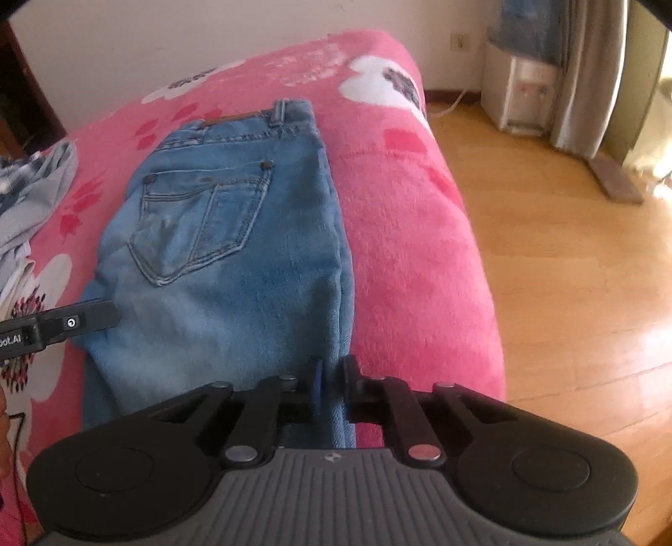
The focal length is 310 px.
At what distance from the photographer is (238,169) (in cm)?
23.8

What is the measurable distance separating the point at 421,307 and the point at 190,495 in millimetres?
159

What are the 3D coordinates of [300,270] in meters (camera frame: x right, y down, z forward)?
(-0.021, -0.011, 0.187)

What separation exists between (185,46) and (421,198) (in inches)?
54.36

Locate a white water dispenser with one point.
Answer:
(518,92)

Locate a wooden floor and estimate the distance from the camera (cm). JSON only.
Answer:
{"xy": [558, 273], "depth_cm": 70.1}

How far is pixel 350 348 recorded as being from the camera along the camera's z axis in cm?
17.2

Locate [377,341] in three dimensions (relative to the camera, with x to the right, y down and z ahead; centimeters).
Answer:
(2.3, 2.9, 17.2)

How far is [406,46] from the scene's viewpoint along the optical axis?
965 millimetres

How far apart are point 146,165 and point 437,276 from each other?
27.7cm

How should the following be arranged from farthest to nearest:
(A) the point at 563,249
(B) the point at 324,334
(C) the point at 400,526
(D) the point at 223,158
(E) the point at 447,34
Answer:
(E) the point at 447,34
(A) the point at 563,249
(D) the point at 223,158
(B) the point at 324,334
(C) the point at 400,526

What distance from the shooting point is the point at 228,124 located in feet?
0.881

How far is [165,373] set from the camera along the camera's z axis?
0.167 meters

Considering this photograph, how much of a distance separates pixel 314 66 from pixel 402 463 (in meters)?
0.515

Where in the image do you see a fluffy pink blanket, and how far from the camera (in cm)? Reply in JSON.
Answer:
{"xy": [398, 234], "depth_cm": 20.7}

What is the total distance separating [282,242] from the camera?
19.8cm

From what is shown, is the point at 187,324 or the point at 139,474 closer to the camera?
the point at 139,474

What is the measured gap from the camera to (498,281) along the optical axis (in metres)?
0.715

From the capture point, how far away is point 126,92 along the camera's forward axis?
41.28 inches

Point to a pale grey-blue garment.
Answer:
(37,193)

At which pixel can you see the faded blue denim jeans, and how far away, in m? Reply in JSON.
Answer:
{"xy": [234, 252], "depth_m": 0.197}

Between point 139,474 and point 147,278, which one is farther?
point 147,278
